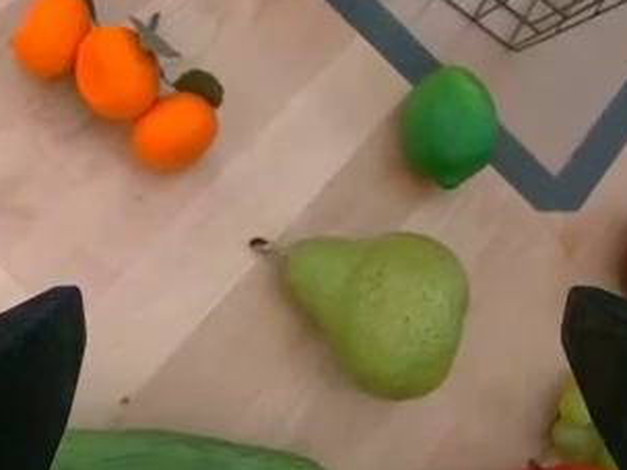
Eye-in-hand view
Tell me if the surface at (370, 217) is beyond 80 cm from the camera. No.
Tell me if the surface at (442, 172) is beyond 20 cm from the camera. Yes.
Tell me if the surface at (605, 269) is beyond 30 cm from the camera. Yes.
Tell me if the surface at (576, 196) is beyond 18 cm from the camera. Yes.
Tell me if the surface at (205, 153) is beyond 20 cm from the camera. Yes.
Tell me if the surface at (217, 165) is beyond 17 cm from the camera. Yes.
